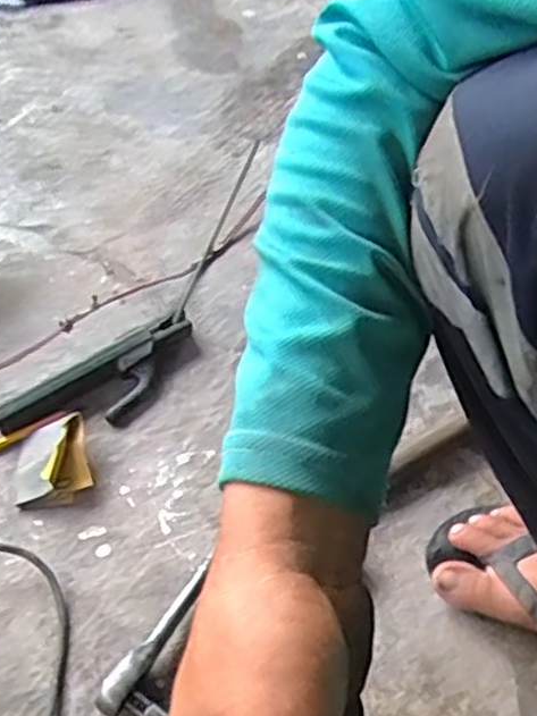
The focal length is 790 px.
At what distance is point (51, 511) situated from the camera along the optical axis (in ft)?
2.136

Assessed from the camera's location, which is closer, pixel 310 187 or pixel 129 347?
pixel 310 187

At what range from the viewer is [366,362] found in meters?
0.298

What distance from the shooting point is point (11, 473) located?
0.675 metres

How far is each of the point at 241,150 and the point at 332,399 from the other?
2.288 ft

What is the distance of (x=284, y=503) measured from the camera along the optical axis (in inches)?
10.62

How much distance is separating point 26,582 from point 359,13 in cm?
48.3

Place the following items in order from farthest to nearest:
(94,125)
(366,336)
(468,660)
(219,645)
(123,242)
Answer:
(94,125) → (123,242) → (468,660) → (366,336) → (219,645)

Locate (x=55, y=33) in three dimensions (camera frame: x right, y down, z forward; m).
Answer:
(-0.286, -0.435, 1.099)

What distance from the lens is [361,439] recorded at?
0.969 ft

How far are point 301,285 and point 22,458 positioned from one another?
0.447 metres

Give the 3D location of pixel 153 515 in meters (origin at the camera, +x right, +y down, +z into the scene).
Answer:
(-0.094, 0.130, 0.648)

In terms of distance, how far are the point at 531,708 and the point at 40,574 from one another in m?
0.377

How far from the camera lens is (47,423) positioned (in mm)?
693

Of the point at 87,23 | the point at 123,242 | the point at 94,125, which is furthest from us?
the point at 87,23

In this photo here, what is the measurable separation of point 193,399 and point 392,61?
44.3 cm

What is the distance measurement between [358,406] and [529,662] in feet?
1.192

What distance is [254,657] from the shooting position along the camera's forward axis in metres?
0.240

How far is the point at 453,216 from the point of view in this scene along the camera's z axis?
0.278m

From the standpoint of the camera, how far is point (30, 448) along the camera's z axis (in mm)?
676

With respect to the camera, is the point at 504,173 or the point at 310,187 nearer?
the point at 504,173

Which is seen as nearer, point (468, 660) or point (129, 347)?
point (468, 660)

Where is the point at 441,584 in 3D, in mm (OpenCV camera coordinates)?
(128, 168, 573)
